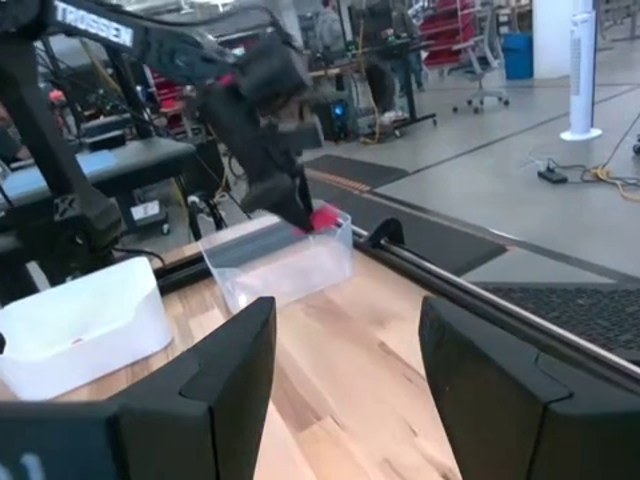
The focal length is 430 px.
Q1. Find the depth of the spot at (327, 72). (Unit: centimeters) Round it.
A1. About 495 centimeters

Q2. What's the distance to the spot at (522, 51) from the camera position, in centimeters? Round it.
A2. About 563 centimeters

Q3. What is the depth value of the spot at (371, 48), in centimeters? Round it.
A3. About 455 centimeters

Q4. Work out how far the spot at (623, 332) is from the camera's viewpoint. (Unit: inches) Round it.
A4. About 31 inches

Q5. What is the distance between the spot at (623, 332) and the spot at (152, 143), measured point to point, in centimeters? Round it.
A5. About 125 centimeters

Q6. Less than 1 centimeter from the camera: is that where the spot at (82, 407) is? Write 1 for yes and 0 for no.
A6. 0

